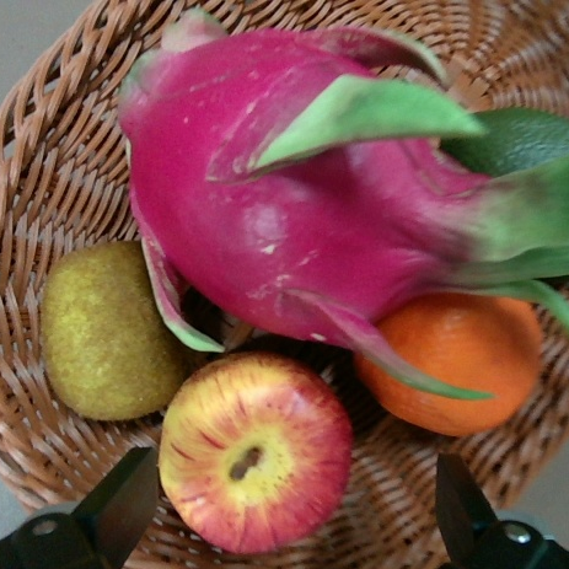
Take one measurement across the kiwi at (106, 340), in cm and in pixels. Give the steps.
Real size ≈ 6.4 cm
Edges: (68, 255), (139, 415)
Size in pixels = sqrt((139 - 68)^2 + (415 - 255)^2) = 175 px
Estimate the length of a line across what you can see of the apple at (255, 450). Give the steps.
Real size ≈ 6.9 cm
Edges: (255, 352), (255, 552)
Size in pixels = 552 - 352 = 200 px
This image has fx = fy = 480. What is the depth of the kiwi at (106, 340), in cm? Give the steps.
Depth = focal length * real size / size in pixels = 480 * 6.4 / 175 = 17.6 cm
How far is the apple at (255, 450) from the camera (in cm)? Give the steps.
Depth = focal length * real size / size in pixels = 480 * 6.9 / 200 = 16.6 cm
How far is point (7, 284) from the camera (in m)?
0.171
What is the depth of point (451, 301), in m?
0.168
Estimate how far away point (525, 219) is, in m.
0.128
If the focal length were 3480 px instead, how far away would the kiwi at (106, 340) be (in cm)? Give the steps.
Depth = focal length * real size / size in pixels = 3480 * 6.4 / 175 = 127.3 cm
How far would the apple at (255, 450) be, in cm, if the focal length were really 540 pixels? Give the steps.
Depth = focal length * real size / size in pixels = 540 * 6.9 / 200 = 18.6 cm
